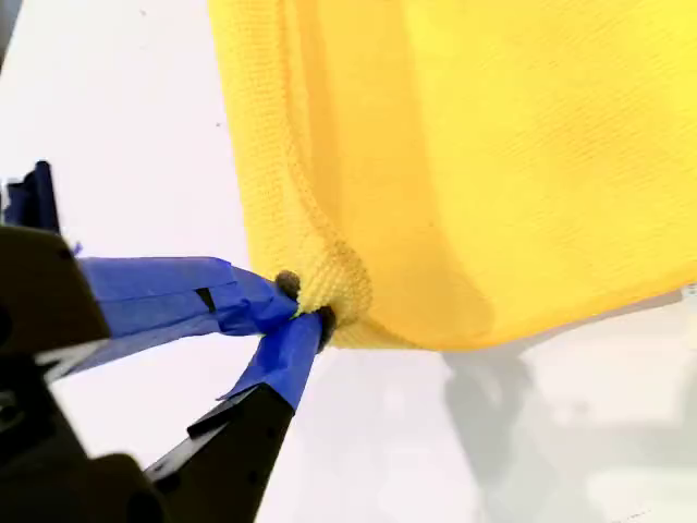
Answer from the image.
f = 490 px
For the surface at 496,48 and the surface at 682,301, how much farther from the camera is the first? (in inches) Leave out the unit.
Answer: 1.5
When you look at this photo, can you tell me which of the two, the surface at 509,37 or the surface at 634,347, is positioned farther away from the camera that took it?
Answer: surface at 509,37
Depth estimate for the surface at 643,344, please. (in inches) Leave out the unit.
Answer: 6.2
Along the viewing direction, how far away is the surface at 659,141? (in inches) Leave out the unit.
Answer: 6.4
